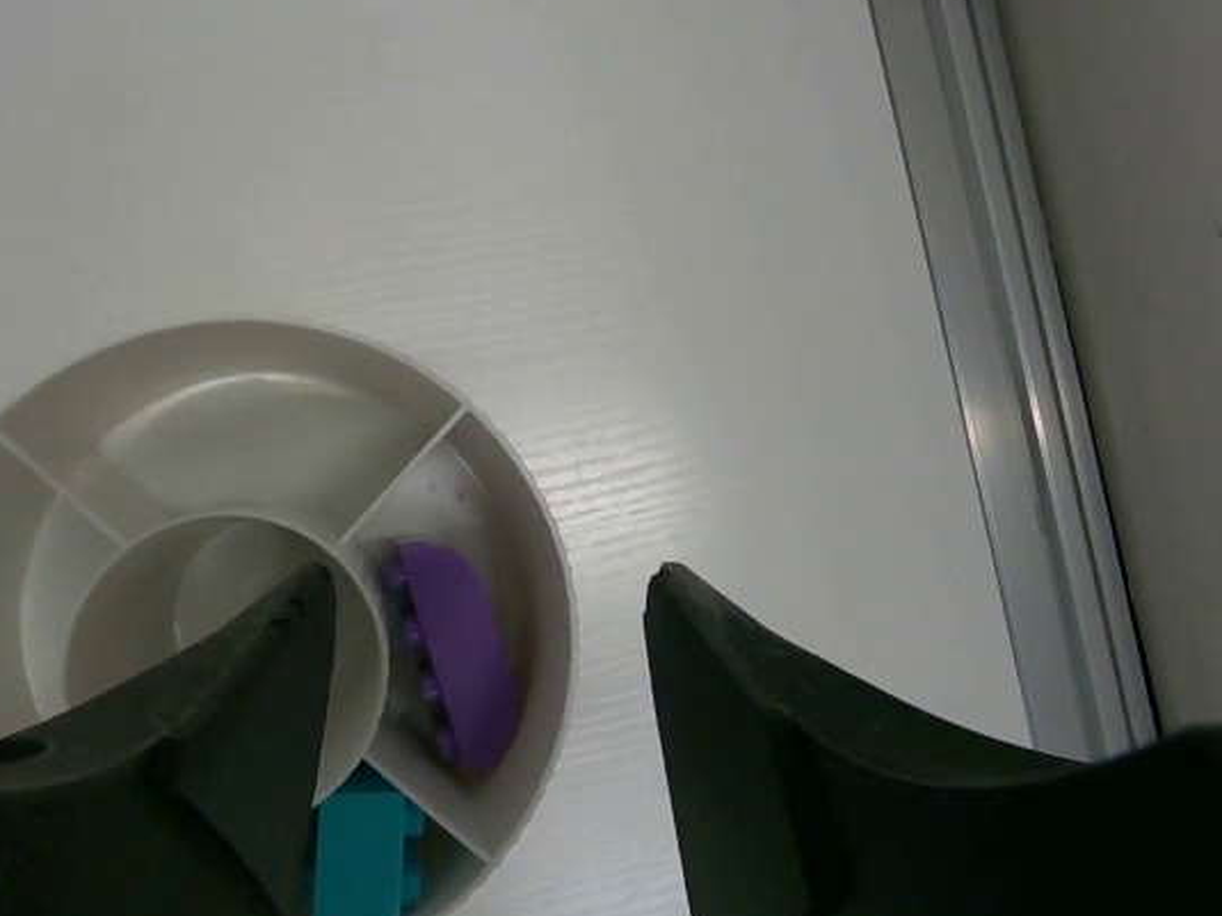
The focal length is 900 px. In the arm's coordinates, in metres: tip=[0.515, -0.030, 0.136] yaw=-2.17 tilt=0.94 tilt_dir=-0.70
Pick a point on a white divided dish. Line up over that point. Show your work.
White divided dish: at (199, 460)
Where the gripper would land: (446, 566)
Offset right in the picture ≈ -0.069 m
Offset up in the picture ≈ 0.030 m
Picture right, in the arm's axes = (cos(yaw), sin(yaw)) = (cos(-2.17), sin(-2.17)) = (-0.564, -0.826)
Picture up, in the arm's axes = (-sin(yaw), cos(yaw)) = (0.826, -0.564)
Move = offset right × picture right + offset up × picture up = -0.069 × (-0.564, -0.826) + 0.030 × (0.826, -0.564) = (0.064, 0.040) m
Target = tip + move = (0.515, -0.030) + (0.064, 0.040) = (0.579, 0.010) m
Distance to move = √(0.064² + 0.040²) = 0.075 m
Already lined up (within 0.02 m)? 0.075 ≥ 0.02, so no
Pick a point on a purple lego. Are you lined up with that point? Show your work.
Purple lego: at (469, 684)
Where the gripper would land: (446, 566)
Offset right in the picture ≈ 0.006 m
Offset up in the picture ≈ -0.030 m
Picture right, in the arm's axes = (cos(yaw), sin(yaw)) = (cos(-2.17), sin(-2.17)) = (-0.564, -0.826)
Picture up, in the arm's axes = (-sin(yaw), cos(yaw)) = (0.826, -0.564)
Move = offset right × picture right + offset up × picture up = 0.006 × (-0.564, -0.826) + (-0.030) × (0.826, -0.564) = (-0.028, 0.012) m
Target = tip + move = (0.515, -0.030) + (-0.028, 0.012) = (0.487, -0.018) m
Distance to move = √((-0.028)² + 0.012²) = 0.030 m
Lined up (within 0.02 m)? 0.030 ≥ 0.02, so no
